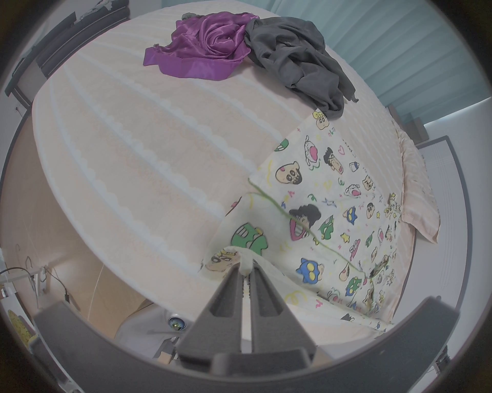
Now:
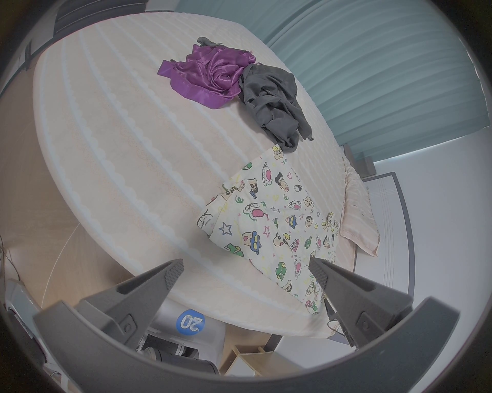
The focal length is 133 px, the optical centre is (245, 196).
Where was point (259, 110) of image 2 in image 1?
[282, 65]
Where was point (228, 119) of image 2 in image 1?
[243, 87]
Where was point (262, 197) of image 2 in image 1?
[309, 187]
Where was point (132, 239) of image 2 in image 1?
[139, 269]
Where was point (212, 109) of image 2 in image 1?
[218, 81]
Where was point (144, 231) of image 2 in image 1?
[150, 258]
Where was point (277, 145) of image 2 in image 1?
[319, 110]
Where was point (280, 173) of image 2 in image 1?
[329, 149]
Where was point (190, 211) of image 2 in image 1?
[204, 226]
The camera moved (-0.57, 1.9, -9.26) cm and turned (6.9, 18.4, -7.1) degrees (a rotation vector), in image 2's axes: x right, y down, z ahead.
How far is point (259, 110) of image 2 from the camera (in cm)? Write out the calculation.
Same point in image 1: (282, 65)
Lens distortion: too large to triangulate
Depth by eye ≈ 30.5 cm
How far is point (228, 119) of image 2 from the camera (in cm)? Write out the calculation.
Same point in image 1: (243, 87)
Lens distortion: too large to triangulate
Depth by eye ≈ 31.5 cm
